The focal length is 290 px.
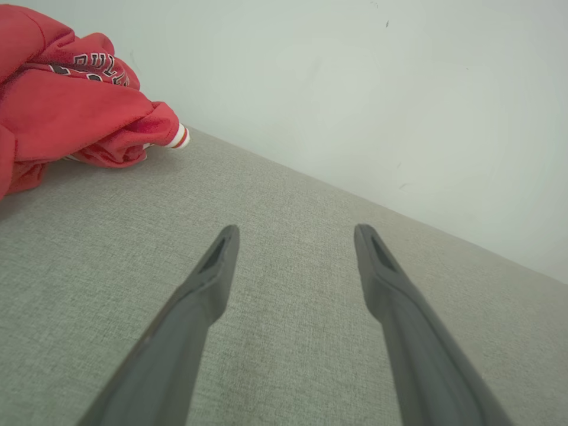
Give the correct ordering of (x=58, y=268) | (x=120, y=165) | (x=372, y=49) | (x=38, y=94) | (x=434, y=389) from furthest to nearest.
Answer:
1. (x=372, y=49)
2. (x=120, y=165)
3. (x=38, y=94)
4. (x=58, y=268)
5. (x=434, y=389)

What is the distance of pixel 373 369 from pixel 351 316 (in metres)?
0.04

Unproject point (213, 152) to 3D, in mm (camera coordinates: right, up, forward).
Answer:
(-92, 79, 386)

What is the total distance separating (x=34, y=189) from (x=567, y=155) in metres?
0.84

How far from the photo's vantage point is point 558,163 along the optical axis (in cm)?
55.8

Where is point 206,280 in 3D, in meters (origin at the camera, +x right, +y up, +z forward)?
(-0.022, -0.019, 0.082)

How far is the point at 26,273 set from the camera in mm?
175

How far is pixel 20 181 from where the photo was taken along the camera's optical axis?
0.21 metres

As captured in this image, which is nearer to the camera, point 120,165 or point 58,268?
point 58,268

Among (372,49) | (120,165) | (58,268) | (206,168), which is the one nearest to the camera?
(58,268)

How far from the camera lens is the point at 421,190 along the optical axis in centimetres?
61.7

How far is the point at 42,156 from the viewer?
207mm

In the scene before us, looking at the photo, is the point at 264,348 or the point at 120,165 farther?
the point at 120,165

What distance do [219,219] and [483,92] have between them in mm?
543

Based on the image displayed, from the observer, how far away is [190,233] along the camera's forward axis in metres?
0.24

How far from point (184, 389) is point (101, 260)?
169mm

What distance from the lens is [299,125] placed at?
578 mm

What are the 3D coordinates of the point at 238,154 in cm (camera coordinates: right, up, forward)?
(-6.5, 8.3, 41.5)

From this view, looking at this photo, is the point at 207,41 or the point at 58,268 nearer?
the point at 58,268

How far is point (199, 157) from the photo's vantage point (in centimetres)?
35.8

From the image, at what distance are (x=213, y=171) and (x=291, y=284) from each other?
0.17 meters

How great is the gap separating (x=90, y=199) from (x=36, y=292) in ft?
0.30

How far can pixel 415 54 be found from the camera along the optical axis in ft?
1.64
